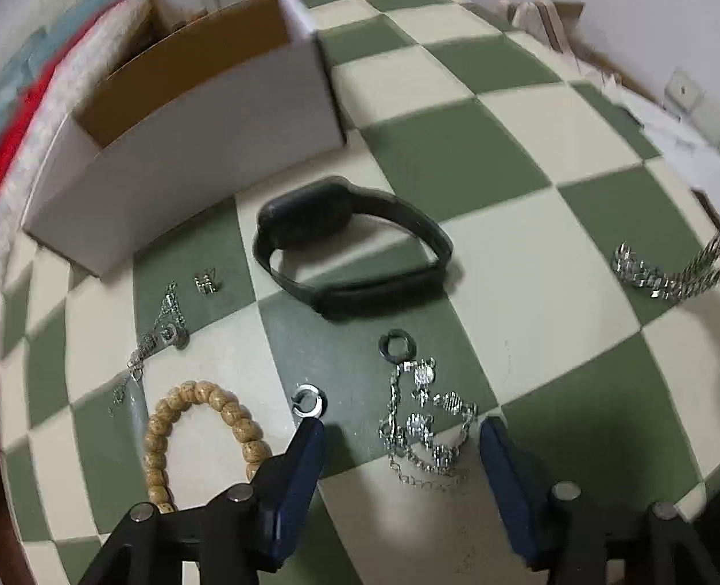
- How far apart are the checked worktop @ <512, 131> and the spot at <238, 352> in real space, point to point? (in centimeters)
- 17.1 centimetres.
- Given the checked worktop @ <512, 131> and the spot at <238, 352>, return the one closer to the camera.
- The spot at <238, 352>.
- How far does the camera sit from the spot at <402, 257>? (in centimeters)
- 14.2 centimetres.
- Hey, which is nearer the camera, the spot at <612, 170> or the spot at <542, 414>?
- The spot at <542, 414>.
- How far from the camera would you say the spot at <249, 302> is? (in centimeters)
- 14.7 centimetres.
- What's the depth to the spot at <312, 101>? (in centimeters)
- 14.1 centimetres.
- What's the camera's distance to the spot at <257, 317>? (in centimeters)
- 14.3 centimetres.
